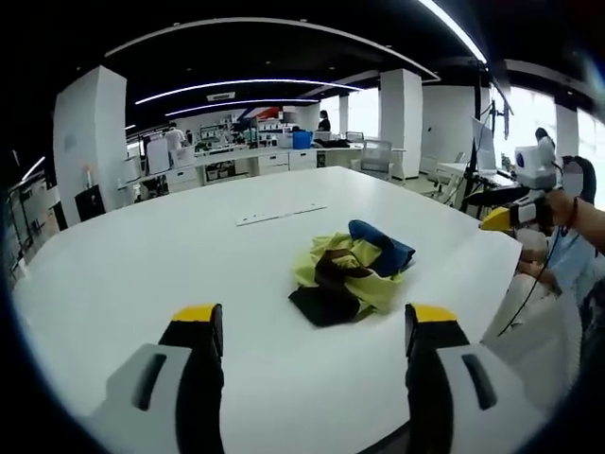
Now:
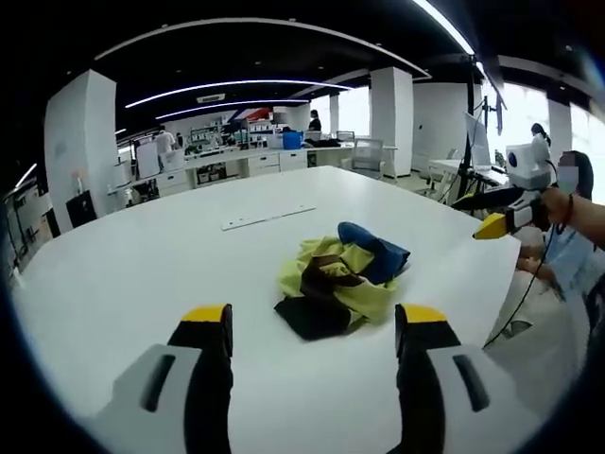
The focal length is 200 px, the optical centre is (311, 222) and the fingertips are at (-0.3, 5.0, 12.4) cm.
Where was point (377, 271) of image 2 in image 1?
[384, 265]
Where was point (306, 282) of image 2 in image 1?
[320, 273]
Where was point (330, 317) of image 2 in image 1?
[340, 306]
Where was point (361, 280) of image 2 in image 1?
[369, 272]
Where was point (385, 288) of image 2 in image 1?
[391, 281]
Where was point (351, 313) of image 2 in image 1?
[360, 303]
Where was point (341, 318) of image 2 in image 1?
[351, 307]
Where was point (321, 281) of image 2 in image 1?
[334, 272]
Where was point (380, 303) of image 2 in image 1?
[386, 293]
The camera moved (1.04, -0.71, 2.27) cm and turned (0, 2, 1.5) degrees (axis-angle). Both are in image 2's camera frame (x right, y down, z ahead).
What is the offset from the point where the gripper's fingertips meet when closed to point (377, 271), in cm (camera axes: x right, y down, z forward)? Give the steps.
Same point in image 1: (384, 265)
Lens distortion: small
Corrected for the turn = (384, 265) rotated by (0, -2, -1.5) degrees = (377, 263)
Shift in y = 263 - 271 = -8 px, too small to triangulate
Depth: about 27.4 cm
Right of the camera: about 9.7 cm
Down from the camera: about 7.3 cm
Offset = (right, down, depth) - fingertips = (9.7, 7.3, 27.4) - (-0.3, 5.0, 12.4) = (10.0, 2.3, 15.0) cm
Between the fingers? no
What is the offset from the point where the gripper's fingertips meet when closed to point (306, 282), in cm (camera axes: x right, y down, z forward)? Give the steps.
Same point in image 1: (320, 273)
Lens distortion: small
Corrected for the turn = (320, 273) rotated by (0, -2, -1.5) degrees = (314, 273)
Shift in y = 273 - 282 = -9 px, too small to triangulate
Depth: about 26.7 cm
Right of the camera: about -0.6 cm
Down from the camera: about 8.4 cm
Offset = (right, down, depth) - fingertips = (-0.6, 8.4, 26.7) - (-0.3, 5.0, 12.4) = (-0.3, 3.4, 14.3) cm
Between the fingers? no
